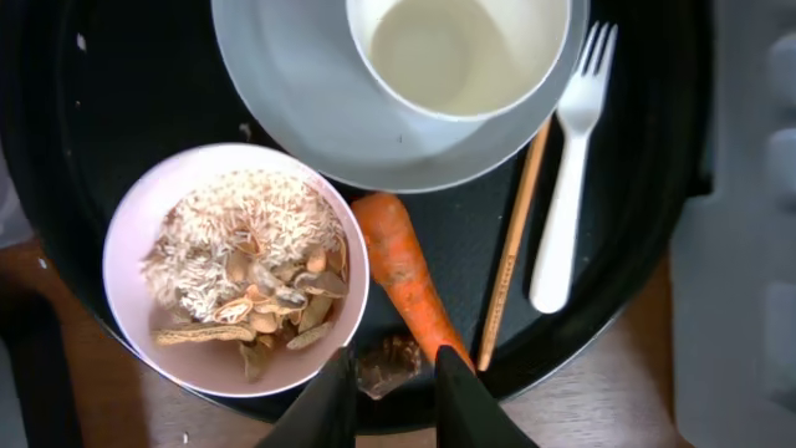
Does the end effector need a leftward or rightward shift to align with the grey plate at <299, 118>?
Left, judging by the image.
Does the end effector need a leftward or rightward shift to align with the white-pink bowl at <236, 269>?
Left, judging by the image.
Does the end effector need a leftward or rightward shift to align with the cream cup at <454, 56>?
Right, judging by the image.
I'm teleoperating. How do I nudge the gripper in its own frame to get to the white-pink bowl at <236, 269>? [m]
Go 0.080 m left, 0.037 m down and 0.101 m forward.
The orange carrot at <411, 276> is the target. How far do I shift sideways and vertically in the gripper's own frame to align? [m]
The sideways and vertical offset from the gripper's axis to the orange carrot at <411, 276> is 0.007 m right and 0.046 m down.
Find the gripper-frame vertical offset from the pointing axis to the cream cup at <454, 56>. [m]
The up/down move of the end effector in its own frame that lines it up with the cream cup at <454, 56> is 0.058 m up.
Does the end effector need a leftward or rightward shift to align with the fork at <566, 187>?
Right, judging by the image.
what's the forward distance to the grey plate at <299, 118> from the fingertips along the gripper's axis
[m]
The grey plate at <299, 118>: 0.154 m.
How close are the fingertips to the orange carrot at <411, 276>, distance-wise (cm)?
It measures 11.8 cm.
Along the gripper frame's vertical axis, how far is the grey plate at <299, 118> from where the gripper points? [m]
The up/down offset of the grey plate at <299, 118> from the tool axis, in gripper coordinates, is 0.027 m up.
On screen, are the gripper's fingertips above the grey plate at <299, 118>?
No.
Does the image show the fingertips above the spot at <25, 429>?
Yes.
